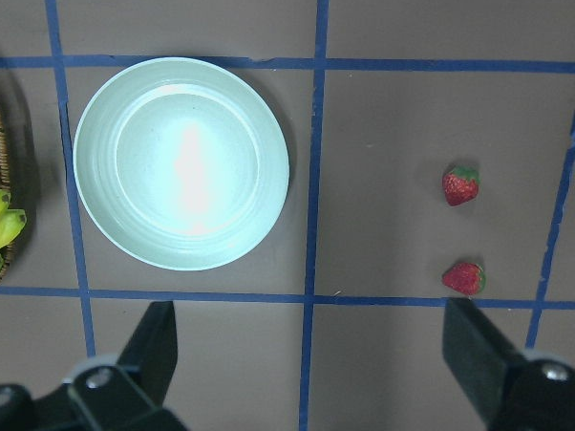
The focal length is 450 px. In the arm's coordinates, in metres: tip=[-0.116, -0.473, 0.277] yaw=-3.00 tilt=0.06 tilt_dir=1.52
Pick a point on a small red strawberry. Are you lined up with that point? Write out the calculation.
Small red strawberry: pixel (461, 183)
Going straight down, the gripper lands at: (298, 163)
Offset right in the picture ≈ 0.147 m
Offset up in the picture ≈ -0.016 m
Picture right, in the arm's axes = (cos(yaw), sin(yaw)) = (cos(-3.00), sin(-3.00)) = (-0.990, -0.141)
Picture up, in the arm's axes = (-sin(yaw), cos(yaw)) = (0.141, -0.990)
Move = offset right × picture right + offset up × picture up = 0.147 × (-0.990, -0.141) + (-0.016) × (0.141, -0.990) = (-0.148, -0.005) m
New position = tip + move = (-0.116, -0.473) + (-0.148, -0.005) = (-0.264, -0.478) m
Distance to move = √((-0.148)² + (-0.005)²) = 0.148 m
Lined up (within 0.02 m)? 0.148 ≥ 0.02, so no
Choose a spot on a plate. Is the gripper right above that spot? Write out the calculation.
Plate: pixel (181, 158)
Going straight down, the gripper lands at: (298, 163)
Offset right in the picture ≈ -0.111 m
Offset up in the picture ≈ 0.008 m
Picture right, in the arm's axes = (cos(yaw), sin(yaw)) = (cos(-3.00), sin(-3.00)) = (-0.990, -0.141)
Picture up, in the arm's axes = (-sin(yaw), cos(yaw)) = (0.141, -0.990)
Move = offset right × picture right + offset up × picture up = -0.111 × (-0.990, -0.141) + 0.008 × (0.141, -0.990) = (0.111, 0.008) m
New position = tip + move = (-0.116, -0.473) + (0.111, 0.008) = (-0.005, -0.465) m
Distance to move = √(0.111² + 0.008²) = 0.111 m
Lined up (within 0.02 m)? 0.111 ≥ 0.02, so no
